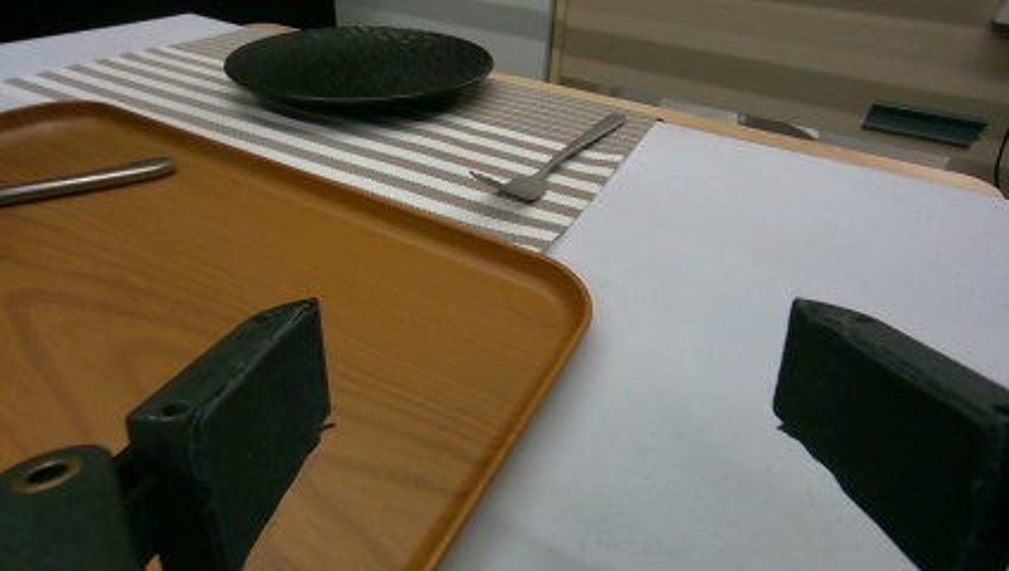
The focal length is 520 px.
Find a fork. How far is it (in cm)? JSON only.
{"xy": [527, 186], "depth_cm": 29.9}
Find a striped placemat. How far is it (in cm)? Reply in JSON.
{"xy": [405, 155], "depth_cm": 32.7}
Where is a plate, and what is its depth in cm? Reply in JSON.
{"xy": [358, 65], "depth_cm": 44.2}
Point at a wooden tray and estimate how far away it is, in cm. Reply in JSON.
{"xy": [141, 265], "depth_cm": 22.0}
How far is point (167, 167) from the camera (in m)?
0.283
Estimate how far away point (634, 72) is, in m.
1.389
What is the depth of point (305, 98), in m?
0.347
